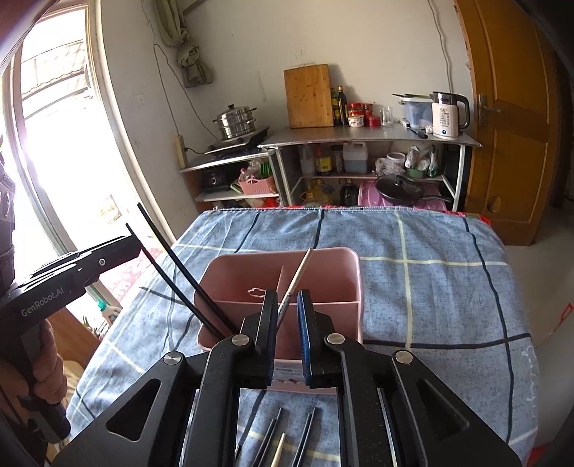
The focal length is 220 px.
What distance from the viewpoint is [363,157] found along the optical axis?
1280 millimetres

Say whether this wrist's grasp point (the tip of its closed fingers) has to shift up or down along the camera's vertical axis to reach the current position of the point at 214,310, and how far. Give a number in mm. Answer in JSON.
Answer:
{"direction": "down", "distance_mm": 32}

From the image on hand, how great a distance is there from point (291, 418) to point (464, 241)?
414 mm

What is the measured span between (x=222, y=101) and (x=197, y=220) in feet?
4.367

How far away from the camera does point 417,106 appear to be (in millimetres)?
886

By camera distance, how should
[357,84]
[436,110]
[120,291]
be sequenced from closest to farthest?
[436,110] < [357,84] < [120,291]

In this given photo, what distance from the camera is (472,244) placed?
1.025ft

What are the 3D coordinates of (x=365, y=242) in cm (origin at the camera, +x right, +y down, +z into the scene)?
(14.7, 0.2, 39.3)

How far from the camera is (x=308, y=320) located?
0.306 feet

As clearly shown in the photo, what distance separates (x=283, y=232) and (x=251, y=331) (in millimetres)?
389

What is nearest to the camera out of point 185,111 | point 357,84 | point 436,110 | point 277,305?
point 277,305

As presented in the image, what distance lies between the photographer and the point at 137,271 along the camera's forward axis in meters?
1.677

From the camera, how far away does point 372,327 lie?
0.865 ft

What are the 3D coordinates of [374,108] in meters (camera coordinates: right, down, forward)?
(0.574, -0.858, 1.161)

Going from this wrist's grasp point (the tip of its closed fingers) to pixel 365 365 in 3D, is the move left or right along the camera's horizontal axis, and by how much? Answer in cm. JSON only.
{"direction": "right", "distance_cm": 2.6}

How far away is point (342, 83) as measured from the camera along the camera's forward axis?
3.699ft

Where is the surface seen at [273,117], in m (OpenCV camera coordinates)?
(-0.091, -0.900, 1.431)

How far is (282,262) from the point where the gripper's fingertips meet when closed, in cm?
9.0

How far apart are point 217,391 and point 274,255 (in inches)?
6.58

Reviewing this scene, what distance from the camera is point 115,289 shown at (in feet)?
5.013

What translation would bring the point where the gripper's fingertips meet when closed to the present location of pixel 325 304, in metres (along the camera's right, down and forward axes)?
(0.032, 0.015, 0.047)

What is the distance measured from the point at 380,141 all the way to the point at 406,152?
0.648 ft

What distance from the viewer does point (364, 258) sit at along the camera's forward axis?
1.201 ft

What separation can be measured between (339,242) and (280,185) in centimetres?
93.1

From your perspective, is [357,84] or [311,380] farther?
[357,84]

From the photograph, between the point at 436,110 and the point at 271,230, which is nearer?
the point at 271,230

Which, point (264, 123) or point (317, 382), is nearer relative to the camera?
point (317, 382)
